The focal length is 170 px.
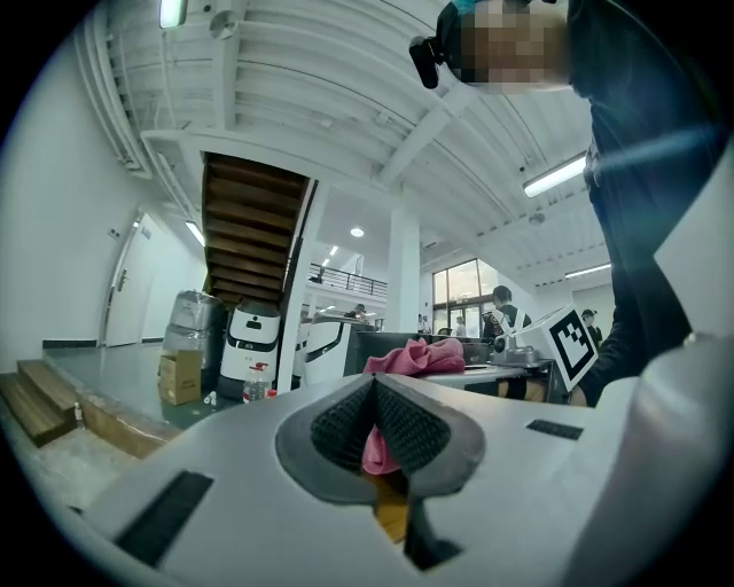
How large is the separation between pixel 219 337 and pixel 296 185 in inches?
82.14

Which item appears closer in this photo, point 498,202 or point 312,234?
point 312,234

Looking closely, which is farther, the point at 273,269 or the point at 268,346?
the point at 273,269

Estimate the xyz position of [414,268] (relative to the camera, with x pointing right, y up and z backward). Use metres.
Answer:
(0.428, 0.205, -1.680)

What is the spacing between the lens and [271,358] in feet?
5.505

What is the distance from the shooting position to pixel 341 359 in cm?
163.9

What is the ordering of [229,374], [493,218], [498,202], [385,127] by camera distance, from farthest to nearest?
[493,218] → [498,202] → [229,374] → [385,127]

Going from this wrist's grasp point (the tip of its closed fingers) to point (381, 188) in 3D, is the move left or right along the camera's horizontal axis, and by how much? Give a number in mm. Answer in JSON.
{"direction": "right", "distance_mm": 102}

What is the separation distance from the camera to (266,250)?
2.304 m

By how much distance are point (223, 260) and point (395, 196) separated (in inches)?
102.65

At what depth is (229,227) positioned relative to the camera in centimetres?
190.3

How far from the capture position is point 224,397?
1.339 metres

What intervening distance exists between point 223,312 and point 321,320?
1428mm

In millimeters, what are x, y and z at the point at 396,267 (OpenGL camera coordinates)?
(250, 219, -1713)

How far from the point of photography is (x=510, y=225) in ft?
6.916

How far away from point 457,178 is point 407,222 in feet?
2.731

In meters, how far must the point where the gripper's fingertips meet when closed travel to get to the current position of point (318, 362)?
1.677

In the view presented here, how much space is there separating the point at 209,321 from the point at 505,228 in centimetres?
420.3

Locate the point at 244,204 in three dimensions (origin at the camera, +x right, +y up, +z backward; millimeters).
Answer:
(-1637, 1105, -1837)

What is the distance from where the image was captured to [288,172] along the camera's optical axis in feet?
5.545

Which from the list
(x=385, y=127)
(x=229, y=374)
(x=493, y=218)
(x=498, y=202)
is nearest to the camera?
(x=385, y=127)

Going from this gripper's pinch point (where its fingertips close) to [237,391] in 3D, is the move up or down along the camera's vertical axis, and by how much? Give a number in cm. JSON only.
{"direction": "down", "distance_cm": 102.7}

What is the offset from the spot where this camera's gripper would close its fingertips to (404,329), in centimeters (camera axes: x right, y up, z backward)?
(28.1, -29.7, -137.3)

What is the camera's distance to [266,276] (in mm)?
2596

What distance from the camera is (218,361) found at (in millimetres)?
1628

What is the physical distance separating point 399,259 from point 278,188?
1681mm

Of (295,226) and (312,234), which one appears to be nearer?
(312,234)
